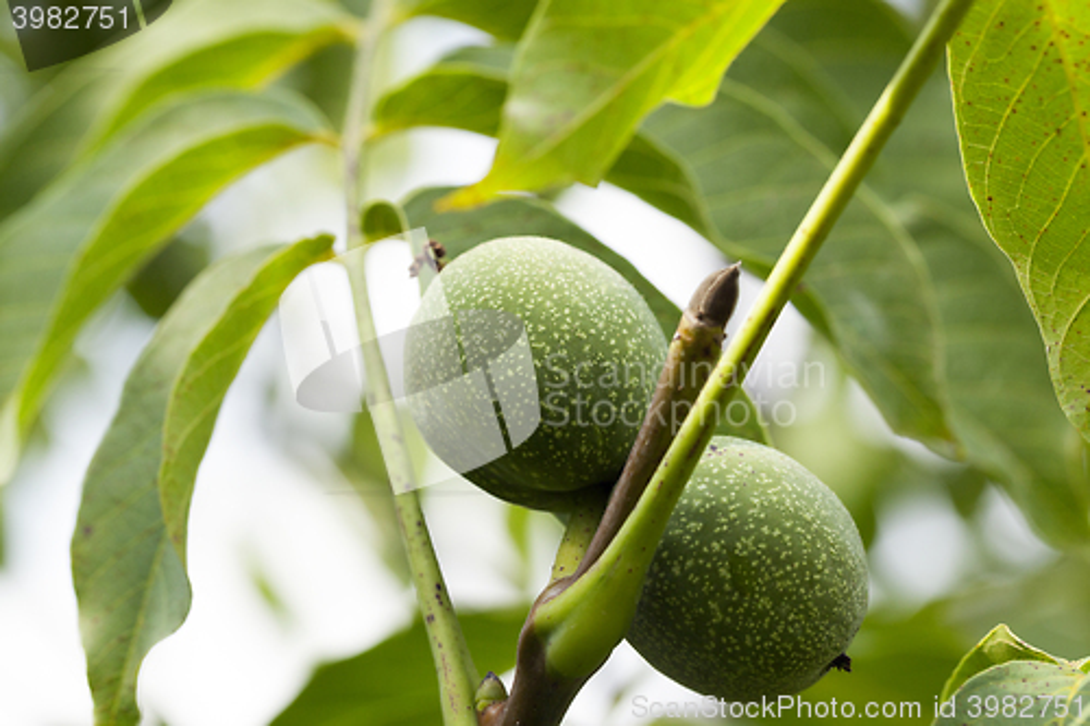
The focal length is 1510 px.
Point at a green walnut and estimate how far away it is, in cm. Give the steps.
Location: (533, 369)
Opposite edges: (509, 238), (559, 509)
Span in the image = √((559 - 509)² + (509 - 238)²) = 276 px
True span ≈ 4.3 cm
Distance from the camera = focal length × true span / span in the image = 1510 × 4.3 / 276 = 23.5 cm
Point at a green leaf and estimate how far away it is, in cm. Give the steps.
Location: (851, 262)
Opposite edges: (703, 110), (947, 437)
Span in the image = √((947 - 703)² + (437 - 110)²) = 408 px
True span ≈ 8.7 cm
Distance from the camera = focal length × true span / span in the image = 1510 × 8.7 / 408 = 32.2 cm
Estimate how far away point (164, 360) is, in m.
0.298
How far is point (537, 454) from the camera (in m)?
0.235
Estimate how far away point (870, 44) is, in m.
0.422
